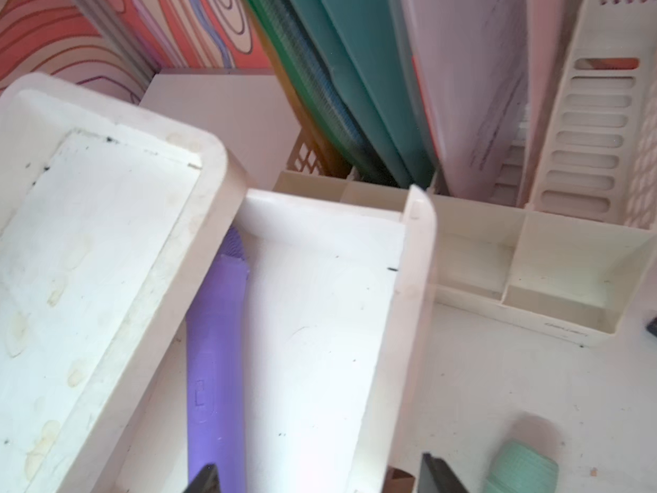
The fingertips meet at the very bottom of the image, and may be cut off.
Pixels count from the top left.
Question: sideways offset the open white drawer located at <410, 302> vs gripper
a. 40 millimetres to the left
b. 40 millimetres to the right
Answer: b

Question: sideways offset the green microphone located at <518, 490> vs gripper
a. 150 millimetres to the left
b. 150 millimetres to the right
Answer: b

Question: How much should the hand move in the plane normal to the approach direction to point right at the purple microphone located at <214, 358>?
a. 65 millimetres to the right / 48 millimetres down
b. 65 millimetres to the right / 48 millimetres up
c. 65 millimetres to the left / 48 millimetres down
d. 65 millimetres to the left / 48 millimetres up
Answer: c

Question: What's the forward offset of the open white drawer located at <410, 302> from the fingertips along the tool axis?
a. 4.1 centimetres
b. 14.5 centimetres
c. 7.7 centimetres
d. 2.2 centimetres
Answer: c

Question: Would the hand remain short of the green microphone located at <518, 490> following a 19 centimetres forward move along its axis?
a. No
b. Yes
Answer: a

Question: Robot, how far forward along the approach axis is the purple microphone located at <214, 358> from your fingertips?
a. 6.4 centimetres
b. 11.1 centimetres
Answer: b

